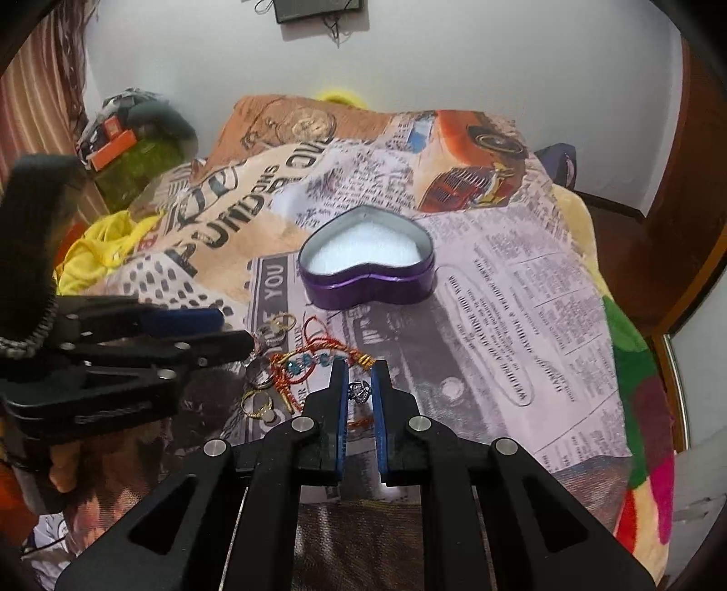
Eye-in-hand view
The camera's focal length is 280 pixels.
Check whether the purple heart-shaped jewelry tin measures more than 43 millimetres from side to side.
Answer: yes
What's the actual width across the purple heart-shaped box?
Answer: roughly 99 millimetres
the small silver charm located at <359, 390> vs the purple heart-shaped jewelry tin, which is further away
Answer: the purple heart-shaped jewelry tin
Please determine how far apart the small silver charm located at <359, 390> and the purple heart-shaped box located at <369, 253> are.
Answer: roughly 109 millimetres
